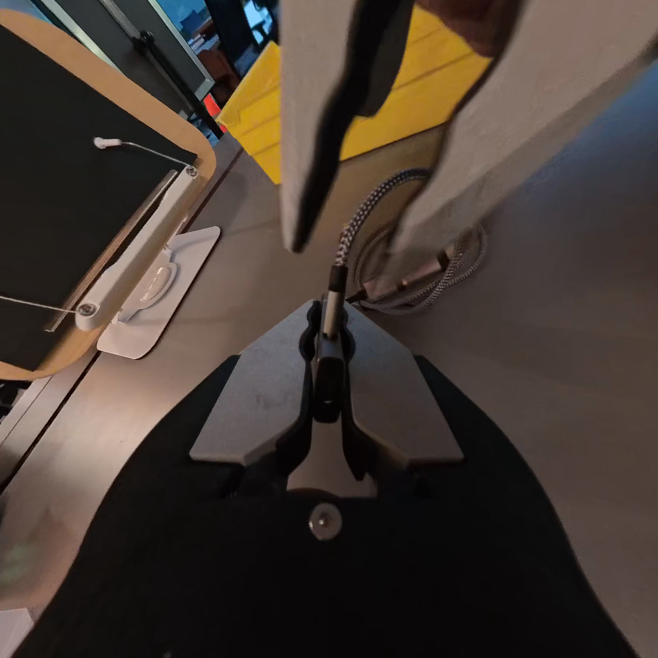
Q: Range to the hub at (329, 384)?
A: Close to 8.3 centimetres.
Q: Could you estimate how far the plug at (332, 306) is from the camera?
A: Close to 9.5 centimetres.
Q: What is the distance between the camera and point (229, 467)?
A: 6.3 centimetres.
